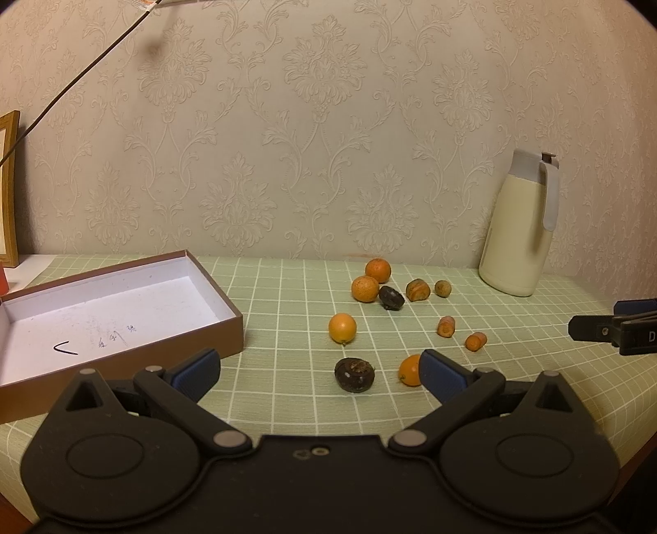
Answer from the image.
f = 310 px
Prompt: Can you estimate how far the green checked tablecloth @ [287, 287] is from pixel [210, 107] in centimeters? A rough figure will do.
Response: around 34 centimetres

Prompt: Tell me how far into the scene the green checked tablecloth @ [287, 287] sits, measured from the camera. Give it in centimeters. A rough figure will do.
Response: around 46 centimetres

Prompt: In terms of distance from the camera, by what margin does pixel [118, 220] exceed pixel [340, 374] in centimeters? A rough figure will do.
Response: around 22 centimetres

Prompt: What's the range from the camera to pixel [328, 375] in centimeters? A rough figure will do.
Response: around 30 centimetres

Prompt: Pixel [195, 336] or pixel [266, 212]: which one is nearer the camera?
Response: pixel [195, 336]

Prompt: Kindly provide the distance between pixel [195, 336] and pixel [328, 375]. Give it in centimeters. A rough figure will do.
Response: around 14 centimetres

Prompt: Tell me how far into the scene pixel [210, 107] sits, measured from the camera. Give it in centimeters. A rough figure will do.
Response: around 44 centimetres

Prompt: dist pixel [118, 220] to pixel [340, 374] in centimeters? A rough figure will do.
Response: around 52 centimetres

